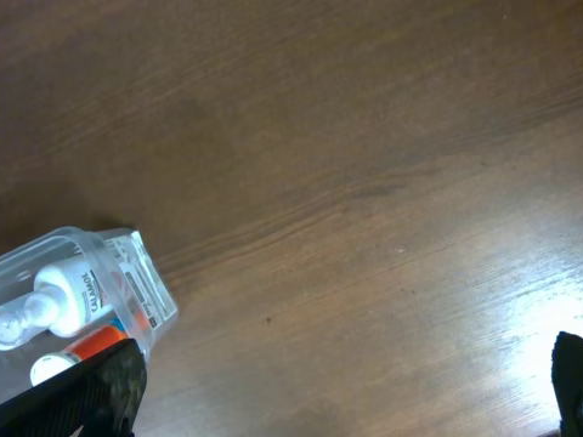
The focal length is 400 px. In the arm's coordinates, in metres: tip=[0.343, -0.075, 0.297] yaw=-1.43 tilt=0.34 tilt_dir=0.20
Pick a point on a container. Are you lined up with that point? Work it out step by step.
Container: at (75, 260)
Going straight down, the gripper lands at: (341, 224)
Error right in the image ≈ -0.223 m
Error up in the image ≈ -0.024 m
Image right, in the arm's axes = (cos(yaw), sin(yaw)) = (cos(-1.43), sin(-1.43)) = (0.140, -0.990)
Image up, in the arm's axes = (-sin(yaw), cos(yaw)) = (0.990, 0.140)
Move = error right * image right + error up * image up = -0.223 * (0.140, -0.990) + (-0.024) * (0.990, 0.140) = (-0.055, 0.217) m
Target = tip + move = (0.343, -0.075) + (-0.055, 0.217) = (0.288, 0.142) m
Length of the move = sqrt((-0.055)^2 + 0.217^2) = 0.224 m
Lined up (within 0.02 m)? 0.224 >= 0.02, so no
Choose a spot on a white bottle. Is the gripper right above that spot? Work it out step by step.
White bottle: at (64, 304)
Going straight down, the gripper lands at: (341, 224)
Error right in the image ≈ -0.217 m
Error up in the image ≈ -0.055 m
Image right, in the arm's axes = (cos(yaw), sin(yaw)) = (cos(-1.43), sin(-1.43)) = (0.140, -0.990)
Image up, in the arm's axes = (-sin(yaw), cos(yaw)) = (0.990, 0.140)
Move = error right * image right + error up * image up = -0.217 * (0.140, -0.990) + (-0.055) * (0.990, 0.140) = (-0.085, 0.207) m
Target = tip + move = (0.343, -0.075) + (-0.085, 0.207) = (0.258, 0.132) m
Length of the move = sqrt((-0.085)^2 + 0.207^2) = 0.224 m
Lined up (within 0.02 m)? 0.224 >= 0.02, so no
